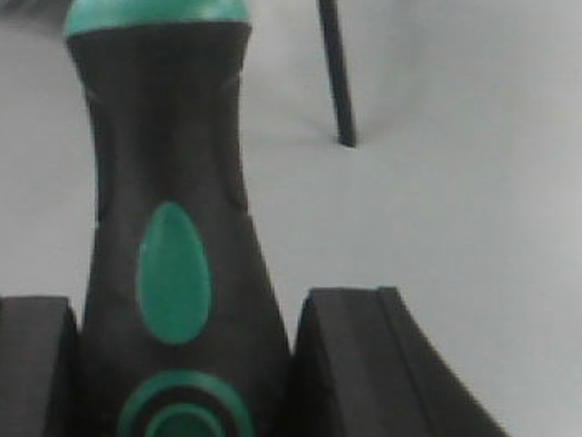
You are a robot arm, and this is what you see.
### Work out how far the surface at (x=112, y=63) is from the camera's viewpoint. In inches, please.
4.2 inches.

### camera to the surface at (x=173, y=412) distance pls
In inches, please.
4.0 inches.

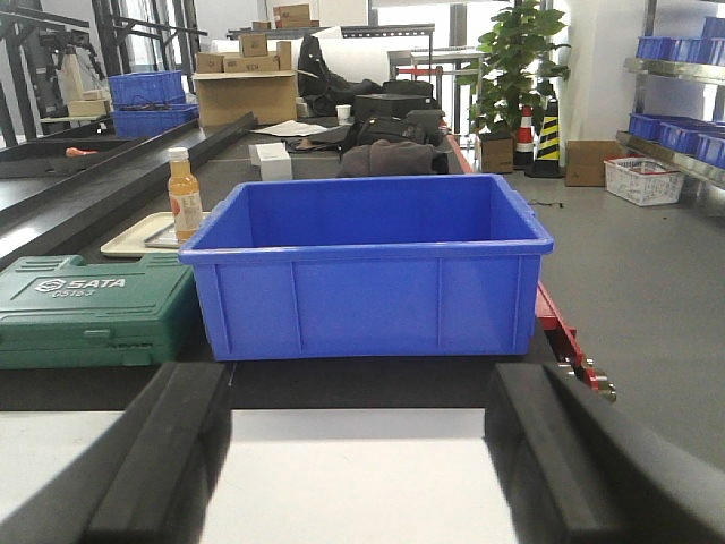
### Work out how far the surface at (x=236, y=258) is from the camera's viewpoint. In inches, please.
28.1 inches.

### camera to the surface at (x=237, y=127) distance pls
In inches, please.
94.3 inches.

